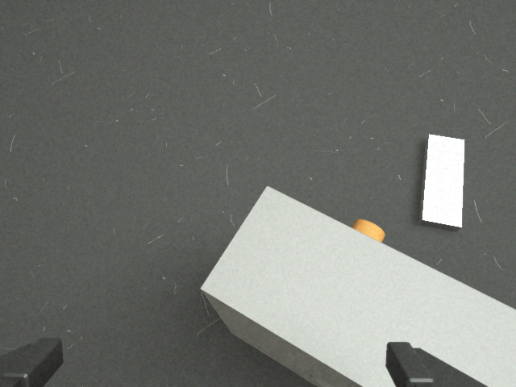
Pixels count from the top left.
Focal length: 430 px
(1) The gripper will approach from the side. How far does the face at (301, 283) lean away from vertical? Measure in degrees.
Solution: About 90°
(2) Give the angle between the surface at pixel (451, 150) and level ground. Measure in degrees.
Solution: About 0°
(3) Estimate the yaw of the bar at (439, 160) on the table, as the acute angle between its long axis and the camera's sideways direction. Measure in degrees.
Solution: About 76°
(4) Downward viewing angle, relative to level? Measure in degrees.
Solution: About 63°
